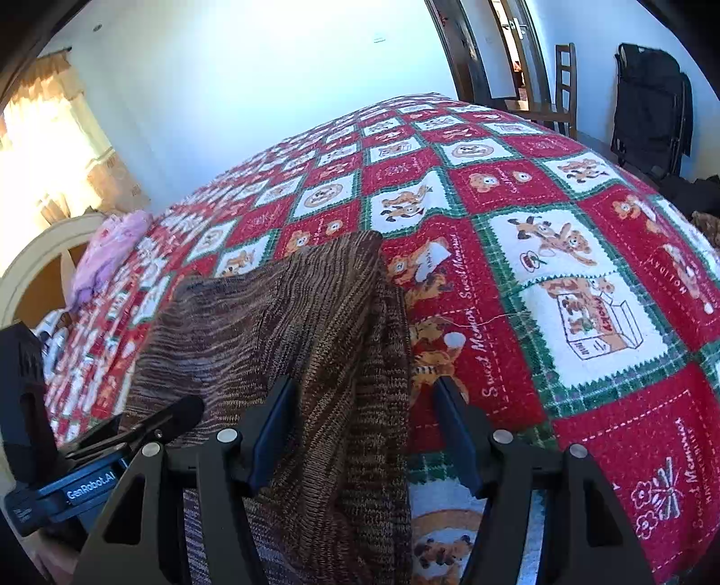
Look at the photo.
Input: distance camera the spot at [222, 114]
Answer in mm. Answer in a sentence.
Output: It's about 1453 mm away.
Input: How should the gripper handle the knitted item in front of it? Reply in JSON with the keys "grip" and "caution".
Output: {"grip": "pinch a thick fold gently between the fingers", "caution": "lift slowly so the knit does not snag or stretch"}
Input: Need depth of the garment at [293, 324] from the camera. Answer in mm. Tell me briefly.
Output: Looks like 133 mm.
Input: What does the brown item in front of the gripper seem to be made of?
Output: It seems to be made of a soft knitted fabric.
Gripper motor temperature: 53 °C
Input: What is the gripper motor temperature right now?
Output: The gripper motor temperature is 53 °C.
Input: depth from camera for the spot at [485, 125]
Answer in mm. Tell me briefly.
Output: Roughly 327 mm.
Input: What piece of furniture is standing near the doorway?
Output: A chair is standing next to the doorway.
